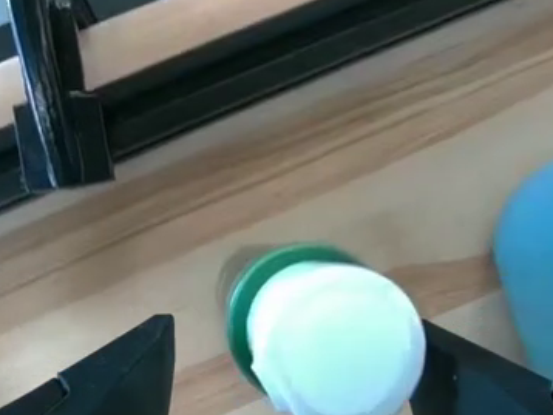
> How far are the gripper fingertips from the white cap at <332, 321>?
0.038 m.
